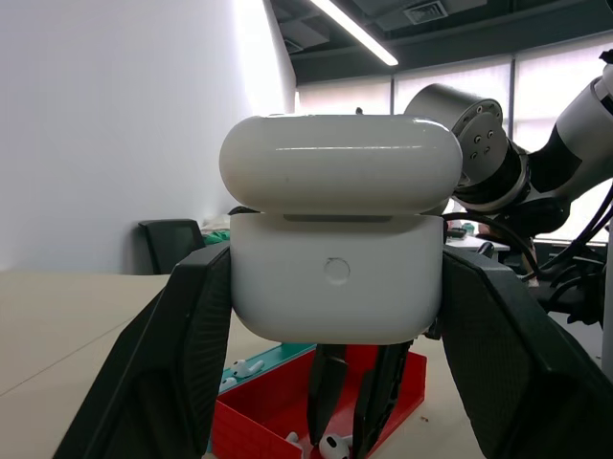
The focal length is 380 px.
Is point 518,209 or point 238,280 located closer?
point 238,280

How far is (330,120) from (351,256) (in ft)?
0.098

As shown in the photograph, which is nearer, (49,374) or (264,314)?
(264,314)

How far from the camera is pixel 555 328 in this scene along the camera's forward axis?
2.42 inches

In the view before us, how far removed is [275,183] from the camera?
0.077 m

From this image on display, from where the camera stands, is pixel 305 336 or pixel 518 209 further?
pixel 518 209

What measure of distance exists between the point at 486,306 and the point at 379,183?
3.1 centimetres

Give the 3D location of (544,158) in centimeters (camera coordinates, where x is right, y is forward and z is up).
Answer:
(20.1, 31.2, 6.1)

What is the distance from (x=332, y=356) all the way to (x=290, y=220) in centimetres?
10.5

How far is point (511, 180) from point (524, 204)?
0.032 m

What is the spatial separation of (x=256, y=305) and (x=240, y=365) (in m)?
0.225

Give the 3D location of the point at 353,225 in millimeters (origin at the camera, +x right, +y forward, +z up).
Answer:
(11, 85, 1)

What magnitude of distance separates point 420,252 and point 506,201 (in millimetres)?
272

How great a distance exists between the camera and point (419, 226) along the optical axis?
0.084 meters

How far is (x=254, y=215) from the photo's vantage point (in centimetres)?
8.7

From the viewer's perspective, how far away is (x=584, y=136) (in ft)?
0.932

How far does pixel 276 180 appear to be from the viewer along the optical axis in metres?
0.076

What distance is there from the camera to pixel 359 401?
0.189 meters

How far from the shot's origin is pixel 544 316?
0.063m

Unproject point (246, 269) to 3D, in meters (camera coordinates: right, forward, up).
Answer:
(-0.013, 0.087, -0.009)

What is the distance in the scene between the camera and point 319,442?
0.188 m
